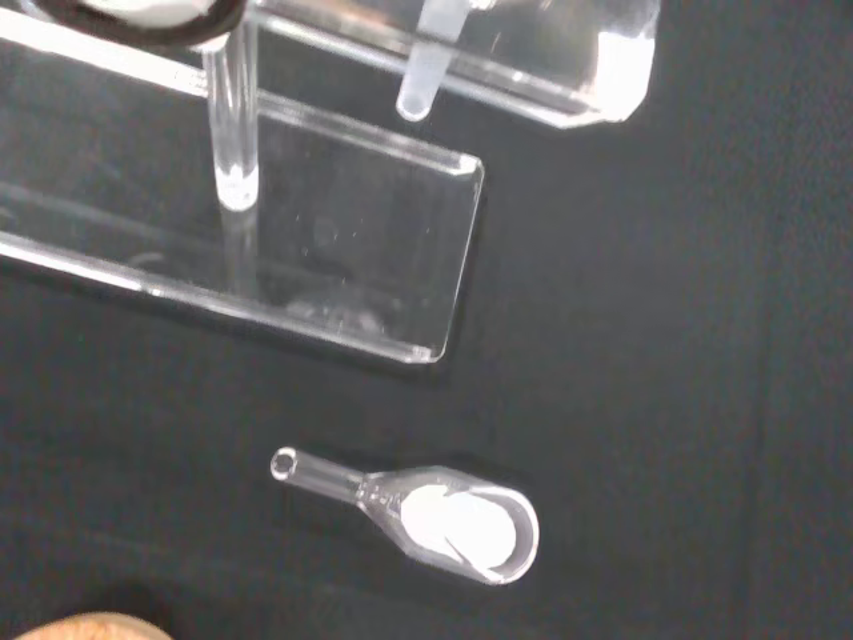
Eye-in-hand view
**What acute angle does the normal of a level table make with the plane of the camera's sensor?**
70°

